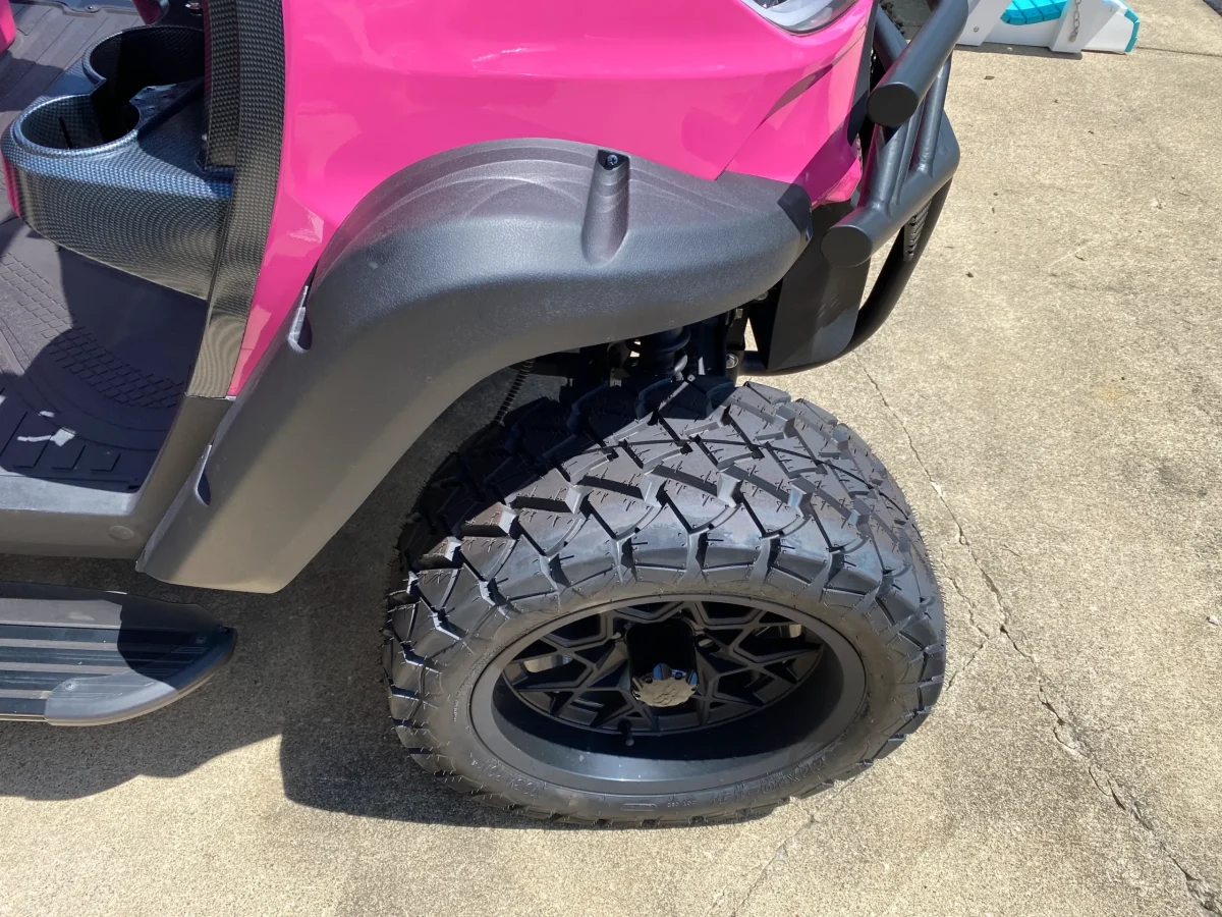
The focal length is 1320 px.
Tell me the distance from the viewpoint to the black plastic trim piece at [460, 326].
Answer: Approx. 1.22 m
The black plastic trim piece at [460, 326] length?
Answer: Approx. 0.68 m
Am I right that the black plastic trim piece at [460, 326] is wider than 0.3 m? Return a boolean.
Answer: False
